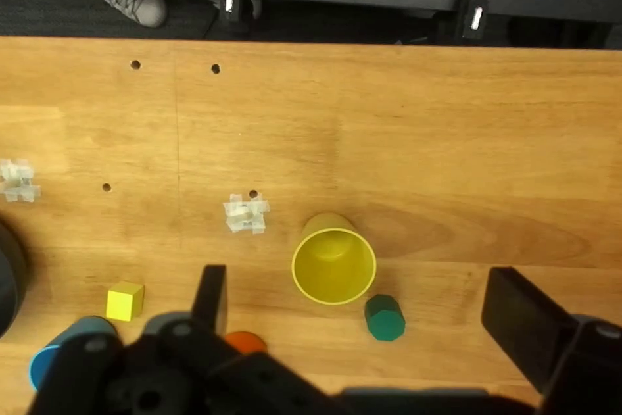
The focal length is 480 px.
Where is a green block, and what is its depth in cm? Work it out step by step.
Position in the image: (385, 319)
Edges: (375, 295), (392, 340)
Span in pixels = sqrt((392 - 375)^2 + (340 - 295)^2) = 48 px
True span: about 5.2 cm
Distance = focal length * true span / span in pixels = 480 * 5.2 / 48 = 52.0 cm
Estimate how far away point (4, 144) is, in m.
0.517
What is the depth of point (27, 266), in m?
0.563
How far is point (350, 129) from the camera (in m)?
0.487
